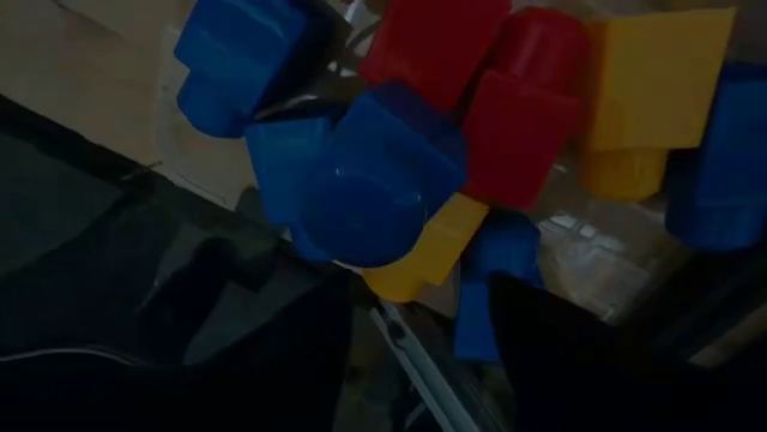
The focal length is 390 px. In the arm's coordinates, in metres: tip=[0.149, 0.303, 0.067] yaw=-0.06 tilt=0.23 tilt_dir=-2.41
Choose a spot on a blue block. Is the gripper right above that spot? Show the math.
Blue block: at (390, 174)
Going straight down, the gripper lands at: (433, 217)
Error right in the picture ≈ -0.007 m
Error up in the picture ≈ 0.041 m
Picture right, in the arm's axes = (cos(yaw), sin(yaw)) = (cos(-0.06), sin(-0.06)) = (0.998, -0.060)
Picture up, in the arm's axes = (-sin(yaw), cos(yaw)) = (0.060, 0.998)
Move = error right × picture right + error up × picture up = -0.007 × (0.998, -0.060) + 0.041 × (0.060, 0.998) = (-0.005, 0.041) m
New position = tip + move = (0.149, 0.303) + (-0.005, 0.041) = (0.144, 0.344) m
Length of the move = √((-0.005)² + 0.041²) = 0.041 m
Lined up (within 0.02 m)? 0.041 ≥ 0.02, so no
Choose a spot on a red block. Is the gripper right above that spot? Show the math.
Red block: at (435, 35)
Going straight down, the gripper lands at: (433, 217)
Error right in the picture ≈ -0.004 m
Error up in the picture ≈ 0.060 m
Picture right, in the arm's axes = (cos(yaw), sin(yaw)) = (cos(-0.06), sin(-0.06)) = (0.998, -0.060)
Picture up, in the arm's axes = (-sin(yaw), cos(yaw)) = (0.060, 0.998)
Move = error right × picture right + error up × picture up = -0.004 × (0.998, -0.060) + 0.060 × (0.060, 0.998) = (0.000, 0.060) m
New position = tip + move = (0.149, 0.303) + (0.000, 0.060) = (0.149, 0.363) m
Length of the move = √(0.000² + 0.060²) = 0.060 m
Lined up (within 0.02 m)? 0.060 ≥ 0.02, so no
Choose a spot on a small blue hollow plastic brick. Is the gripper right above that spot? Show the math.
Small blue hollow plastic brick: at (717, 173)
Going straight down, the gripper lands at: (433, 217)
Error right in the picture ≈ 0.086 m
Error up in the picture ≈ 0.023 m
Picture right, in the arm's axes = (cos(yaw), sin(yaw)) = (cos(-0.06), sin(-0.06)) = (0.998, -0.060)
Picture up, in the arm's axes = (-sin(yaw), cos(yaw)) = (0.060, 0.998)
Move = error right × picture right + error up × picture up = 0.086 × (0.998, -0.060) + 0.023 × (0.060, 0.998) = (0.087, 0.018) m
New position = tip + move = (0.149, 0.303) + (0.087, 0.018) = (0.236, 0.321) m
Length of the move = √(0.087² + 0.018²) = 0.089 m
Lined up (within 0.02 m)? 0.089 ≥ 0.02, so no
